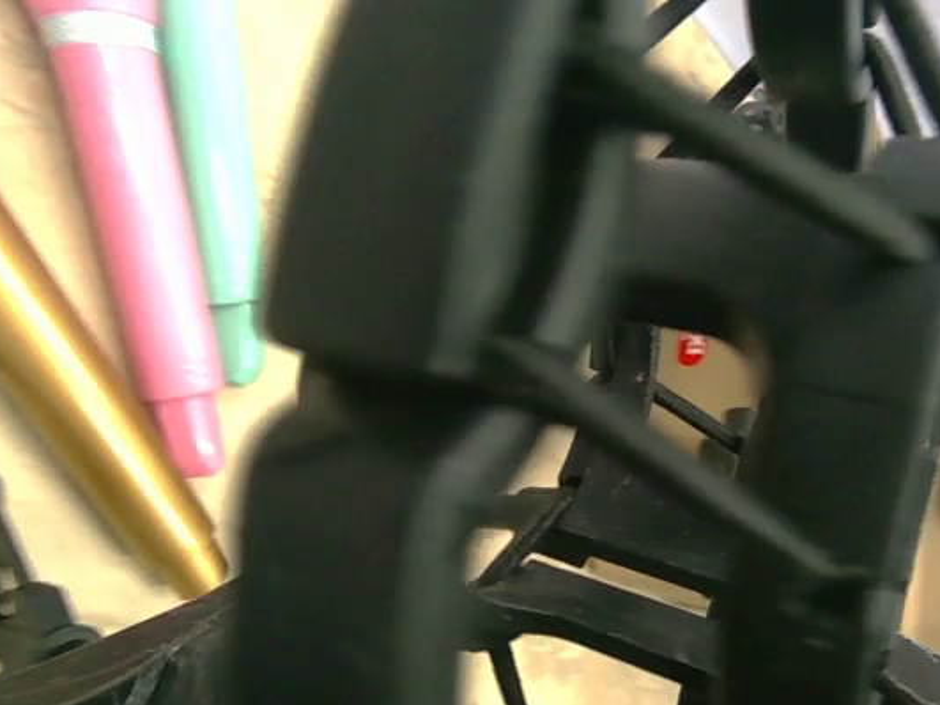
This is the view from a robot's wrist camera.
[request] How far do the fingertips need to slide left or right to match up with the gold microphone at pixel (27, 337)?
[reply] left 17.7 centimeters
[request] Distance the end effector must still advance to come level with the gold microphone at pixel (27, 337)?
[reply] 11.2 centimeters
